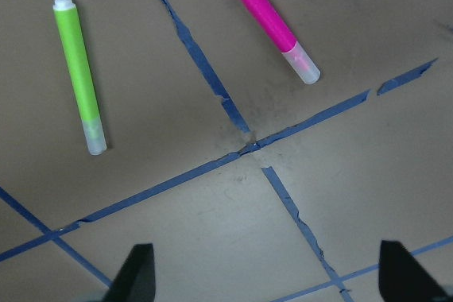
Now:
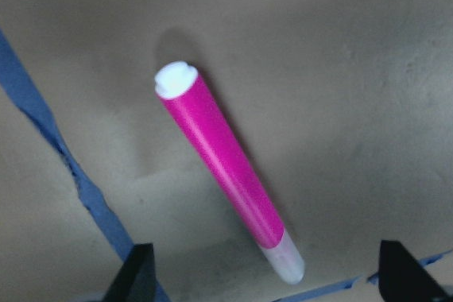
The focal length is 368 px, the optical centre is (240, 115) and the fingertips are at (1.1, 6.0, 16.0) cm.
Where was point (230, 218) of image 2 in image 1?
[263, 41]
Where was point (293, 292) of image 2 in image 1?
[323, 107]
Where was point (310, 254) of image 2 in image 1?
[323, 68]
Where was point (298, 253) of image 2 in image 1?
[312, 62]
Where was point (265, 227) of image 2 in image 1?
[281, 35]
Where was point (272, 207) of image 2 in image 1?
[284, 25]
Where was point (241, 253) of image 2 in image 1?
[278, 71]
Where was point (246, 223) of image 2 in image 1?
[269, 33]
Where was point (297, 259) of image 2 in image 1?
[312, 65]
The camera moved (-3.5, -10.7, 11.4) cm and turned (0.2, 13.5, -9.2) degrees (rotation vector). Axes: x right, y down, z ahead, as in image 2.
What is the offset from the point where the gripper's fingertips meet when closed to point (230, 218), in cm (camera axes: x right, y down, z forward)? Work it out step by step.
In image 1: (263, 41)
Lens distortion: small
Without the rotation = (263, 41) rotated by (-0.2, -13.5, 9.2) degrees = (188, 39)
Parallax in y = 39 - 218 = -179 px
Pixels from centre = 39 - 115 = -76 px
Depth = (focal length × move down - pixels from centre × move ahead) / parallax = (368 × (-10.7) - (-76) × 11.4) / (-179) = (-3937.6 - (-866.4)) / (-179) = -3071.2 / (-179) = 17.2 cm
Right of the camera = (x - centre x) × depth / focal length = (230 - 240) × 17.2 / 368 = -0.5 cm
Down from the camera = (y - centre y) × depth / focal length = (218 - 115) × 17.2 / 368 = 4.8 cm
From the fingertips = (right, down, depth) - fingertips = (-0.5, 4.8, 17.2) - (1.1, 6.0, 16.0) = (-1.6, -1.2, 1.2) cm
Between the fingers? maybe
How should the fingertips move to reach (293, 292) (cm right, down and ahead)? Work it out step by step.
In image 1: (323, 107)
Lens distortion: small
Without the rotation = (323, 107) rotated by (-0.2, -13.5, 9.2) degrees = (235, 115)
Parallax in y = 115 - 292 = -177 px
Pixels from centre = 115 - 115 = 0 px
Depth = (focal length × move down - pixels from centre × move ahead) / parallax = (368 × (-10.7) - 0 × 11.4) / (-177) = (-3937.6 - 0) / (-177) = -3937.6 / (-177) = 22.2 cm
Right of the camera = (x - centre x) × depth / focal length = (293 - 240) × 22.2 / 368 = 3.2 cm
Down from the camera = (y - centre y) × depth / focal length = (292 - 115) × 22.2 / 368 = 10.7 cm
From the fingertips = (right, down, depth) - fingertips = (3.2, 10.7, 22.2) - (1.1, 6.0, 16.0) = (2.1, 4.7, 6.2) cm
Between the fingers? no
